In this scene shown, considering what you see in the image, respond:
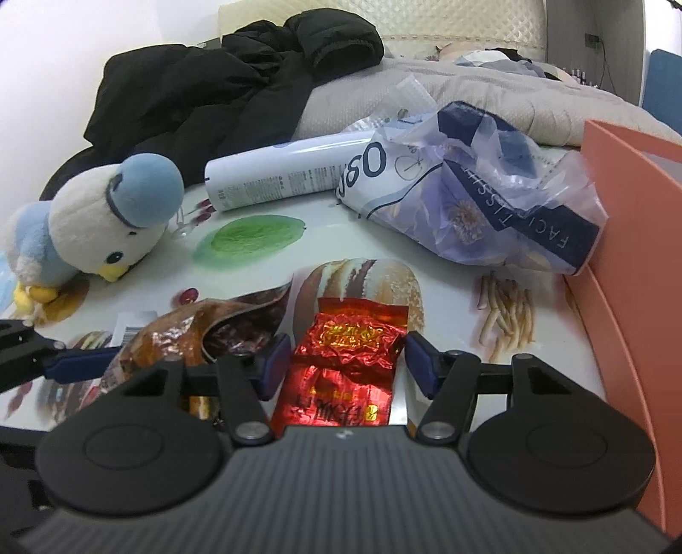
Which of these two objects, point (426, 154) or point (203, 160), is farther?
point (203, 160)

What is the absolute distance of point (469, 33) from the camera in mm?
1227

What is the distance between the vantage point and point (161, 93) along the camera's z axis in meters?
0.375

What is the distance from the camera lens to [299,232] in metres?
0.283

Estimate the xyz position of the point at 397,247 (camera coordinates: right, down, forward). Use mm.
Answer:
(41, -14, 250)

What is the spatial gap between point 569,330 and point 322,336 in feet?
0.538

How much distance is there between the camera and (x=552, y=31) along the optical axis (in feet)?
3.625

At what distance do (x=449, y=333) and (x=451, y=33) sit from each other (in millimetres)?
1699

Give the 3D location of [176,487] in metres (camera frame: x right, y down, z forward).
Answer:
(-0.028, 0.037, 0.037)

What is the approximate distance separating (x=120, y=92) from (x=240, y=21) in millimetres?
1412

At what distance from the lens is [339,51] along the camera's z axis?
0.426 metres

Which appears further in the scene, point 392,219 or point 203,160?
point 203,160

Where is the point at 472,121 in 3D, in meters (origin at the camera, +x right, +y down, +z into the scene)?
(0.086, -0.097, 0.186)

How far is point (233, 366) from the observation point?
8.4 centimetres

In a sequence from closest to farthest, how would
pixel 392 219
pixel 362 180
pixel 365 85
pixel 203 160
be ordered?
pixel 392 219, pixel 362 180, pixel 203 160, pixel 365 85

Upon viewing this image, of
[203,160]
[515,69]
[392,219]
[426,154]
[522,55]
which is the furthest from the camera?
[522,55]

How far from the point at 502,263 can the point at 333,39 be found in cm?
45.6

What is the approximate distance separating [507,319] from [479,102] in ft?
1.267

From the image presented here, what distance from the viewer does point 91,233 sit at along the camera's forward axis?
20.8 cm

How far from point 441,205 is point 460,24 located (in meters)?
1.661

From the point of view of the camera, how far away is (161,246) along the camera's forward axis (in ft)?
0.972

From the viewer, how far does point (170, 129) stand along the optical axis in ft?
1.301

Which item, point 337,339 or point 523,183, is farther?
point 523,183
